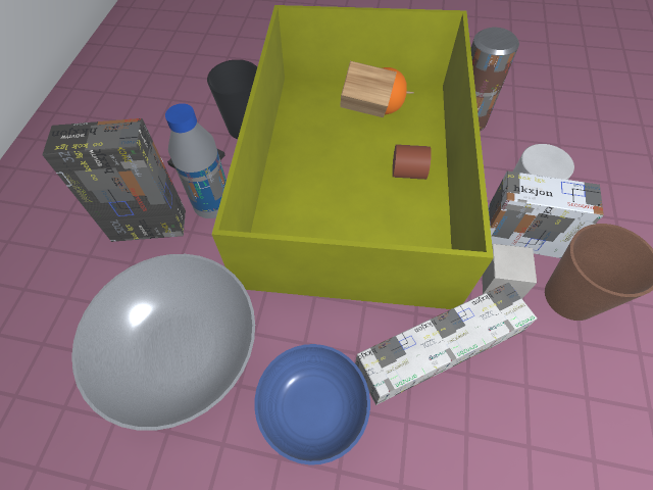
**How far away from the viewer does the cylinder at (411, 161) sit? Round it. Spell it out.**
Fifty-seven centimetres.

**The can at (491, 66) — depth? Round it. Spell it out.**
Fifty-five centimetres.

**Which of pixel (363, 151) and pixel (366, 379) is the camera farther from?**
Pixel (363, 151).

